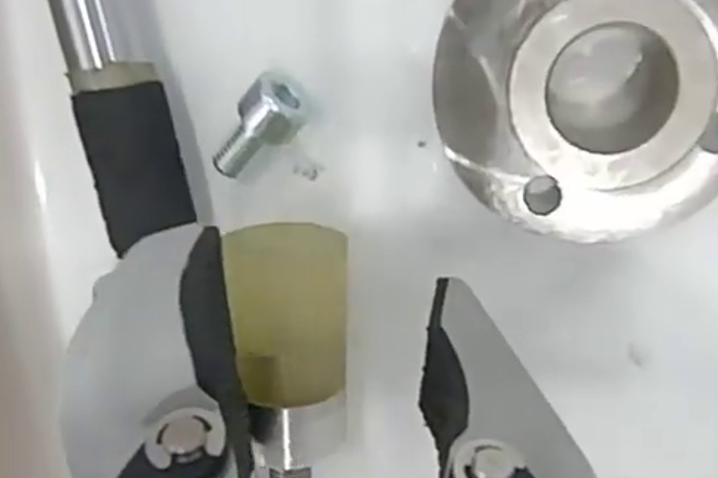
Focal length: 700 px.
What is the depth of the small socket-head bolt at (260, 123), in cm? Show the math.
Real size: about 2.4 cm
Endpoints: (219, 171), (297, 82)
Size in the image = sqrt((297 - 219)^2 + (171 - 82)^2) = 118 px
Depth = focal length * real size / size in the image = 700 * 2.4 / 118 = 14.2 cm
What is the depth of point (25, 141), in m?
0.160
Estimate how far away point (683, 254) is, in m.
0.130
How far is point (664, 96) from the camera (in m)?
0.121
